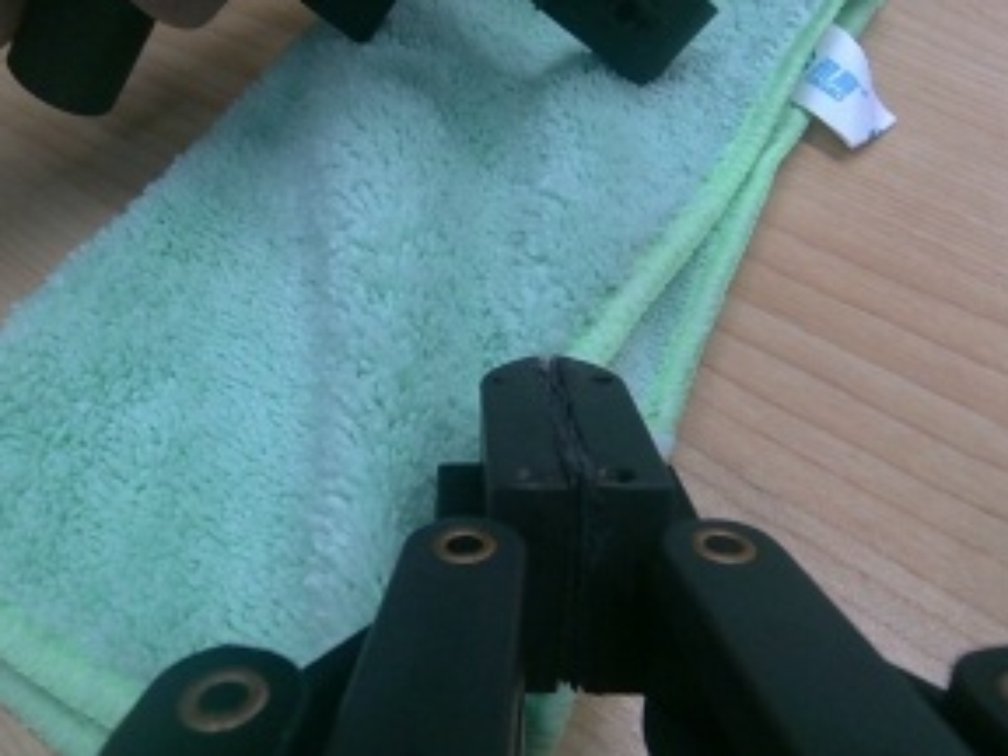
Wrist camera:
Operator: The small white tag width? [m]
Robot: 0.023 m
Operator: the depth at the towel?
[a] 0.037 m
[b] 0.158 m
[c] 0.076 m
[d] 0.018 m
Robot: b
